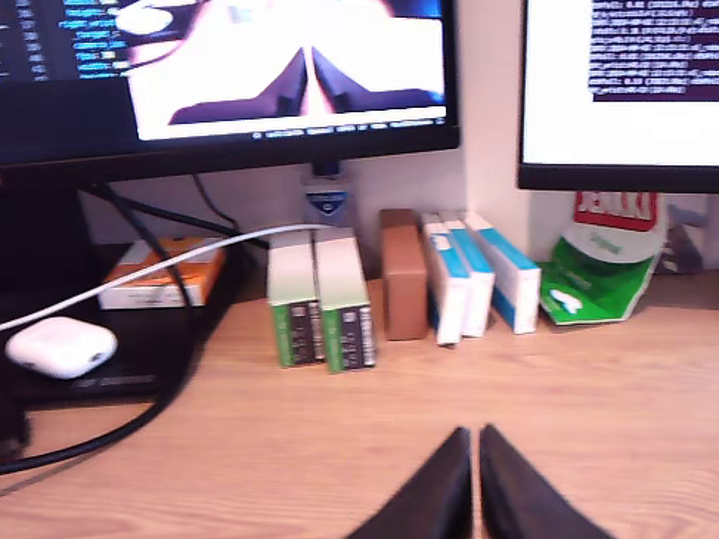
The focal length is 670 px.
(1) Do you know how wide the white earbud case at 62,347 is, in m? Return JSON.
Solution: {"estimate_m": 0.06}
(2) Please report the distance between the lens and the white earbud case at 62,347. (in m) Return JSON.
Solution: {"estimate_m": 0.42}
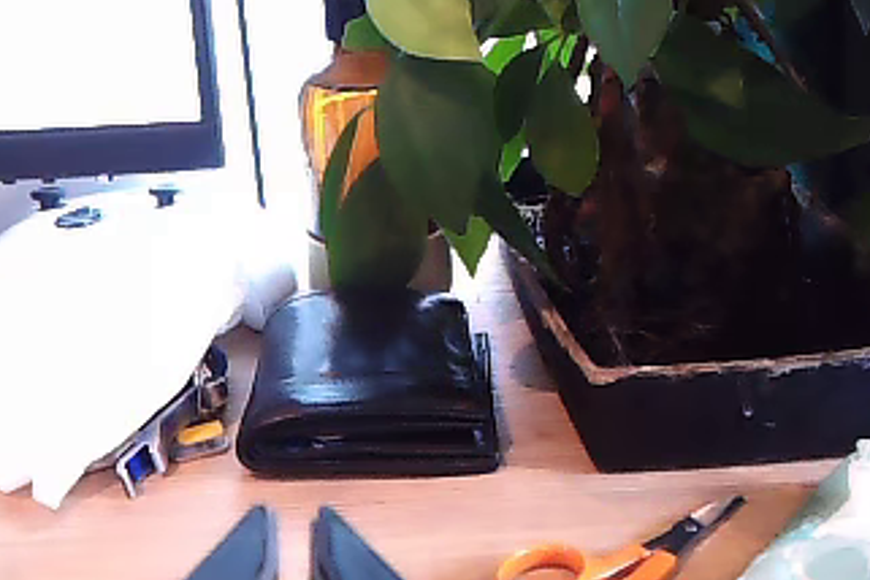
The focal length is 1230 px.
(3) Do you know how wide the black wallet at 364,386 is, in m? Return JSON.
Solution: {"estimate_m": 0.09}
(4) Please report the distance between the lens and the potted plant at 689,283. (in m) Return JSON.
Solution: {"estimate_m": 0.48}
